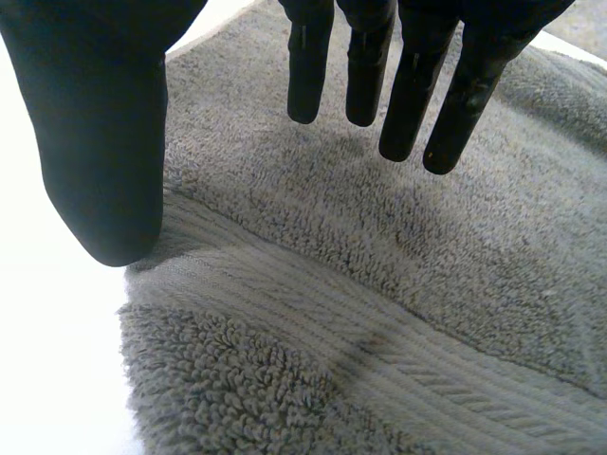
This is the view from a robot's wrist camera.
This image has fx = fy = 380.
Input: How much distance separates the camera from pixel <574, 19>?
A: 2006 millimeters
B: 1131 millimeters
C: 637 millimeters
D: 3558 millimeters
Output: C
